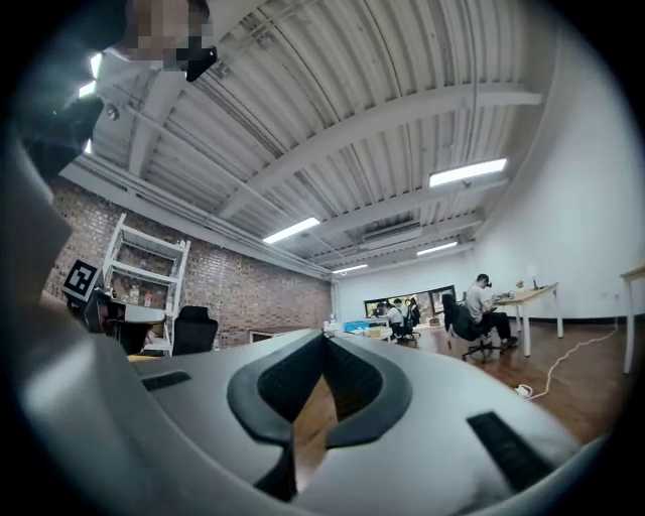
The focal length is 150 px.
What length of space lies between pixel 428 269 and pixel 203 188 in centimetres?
615.2

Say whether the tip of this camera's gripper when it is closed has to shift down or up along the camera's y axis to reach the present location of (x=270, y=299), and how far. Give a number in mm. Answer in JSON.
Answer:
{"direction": "down", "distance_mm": 1045}

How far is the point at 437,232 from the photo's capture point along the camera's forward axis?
3500mm

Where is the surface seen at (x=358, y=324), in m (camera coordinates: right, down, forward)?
(0.443, 0.888, 1.831)

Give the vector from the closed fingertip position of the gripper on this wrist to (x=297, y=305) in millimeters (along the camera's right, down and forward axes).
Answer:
(-767, 1468, 4271)

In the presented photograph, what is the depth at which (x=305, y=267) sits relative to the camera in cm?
512.1

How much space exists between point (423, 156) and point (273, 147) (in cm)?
210.4

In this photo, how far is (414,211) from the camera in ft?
10.014

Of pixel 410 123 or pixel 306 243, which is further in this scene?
pixel 306 243

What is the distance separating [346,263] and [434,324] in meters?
3.824

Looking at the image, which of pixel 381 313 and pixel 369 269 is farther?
pixel 369 269

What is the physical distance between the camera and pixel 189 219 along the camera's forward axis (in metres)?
2.203

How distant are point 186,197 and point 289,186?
1.924 metres

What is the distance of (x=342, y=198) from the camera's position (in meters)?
2.632

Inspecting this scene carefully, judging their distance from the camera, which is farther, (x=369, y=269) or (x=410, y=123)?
(x=369, y=269)

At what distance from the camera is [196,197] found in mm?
2147

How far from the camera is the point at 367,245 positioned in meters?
3.754

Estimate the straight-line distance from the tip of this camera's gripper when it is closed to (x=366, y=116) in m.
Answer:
1.891

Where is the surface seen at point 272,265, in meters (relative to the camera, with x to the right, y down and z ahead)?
(-1.348, 0.280, 3.891)

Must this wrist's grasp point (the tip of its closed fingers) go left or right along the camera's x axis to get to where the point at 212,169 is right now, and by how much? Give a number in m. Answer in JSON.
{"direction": "left", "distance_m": 1.614}

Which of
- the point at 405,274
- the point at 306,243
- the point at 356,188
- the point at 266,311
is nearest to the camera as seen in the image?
the point at 356,188

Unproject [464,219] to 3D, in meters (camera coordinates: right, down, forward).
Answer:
(3.733, -0.953, 3.147)

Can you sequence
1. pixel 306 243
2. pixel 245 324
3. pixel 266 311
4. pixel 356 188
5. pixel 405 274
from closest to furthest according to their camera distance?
pixel 356 188 → pixel 245 324 → pixel 266 311 → pixel 306 243 → pixel 405 274

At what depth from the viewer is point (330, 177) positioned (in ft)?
7.156

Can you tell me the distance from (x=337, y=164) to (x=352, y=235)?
2228 mm

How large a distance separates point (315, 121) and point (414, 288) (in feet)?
16.759

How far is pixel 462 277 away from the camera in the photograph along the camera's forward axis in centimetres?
385.7
